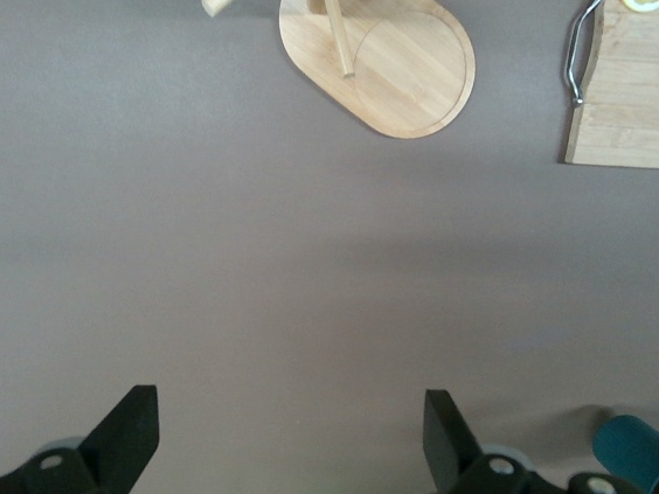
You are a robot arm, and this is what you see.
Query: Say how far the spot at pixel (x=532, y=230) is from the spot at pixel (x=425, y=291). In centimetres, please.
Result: Around 14.4 centimetres, point to point.
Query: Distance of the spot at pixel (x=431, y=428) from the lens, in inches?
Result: It's about 5.6 inches away.
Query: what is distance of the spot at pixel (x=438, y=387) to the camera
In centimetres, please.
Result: Close to 59.1 centimetres.
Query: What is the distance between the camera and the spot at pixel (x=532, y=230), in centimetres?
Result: It's about 53.9 centimetres away.
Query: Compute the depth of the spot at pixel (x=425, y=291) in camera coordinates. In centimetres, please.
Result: That's 55.3 centimetres.
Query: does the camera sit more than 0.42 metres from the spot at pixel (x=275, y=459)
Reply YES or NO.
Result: YES
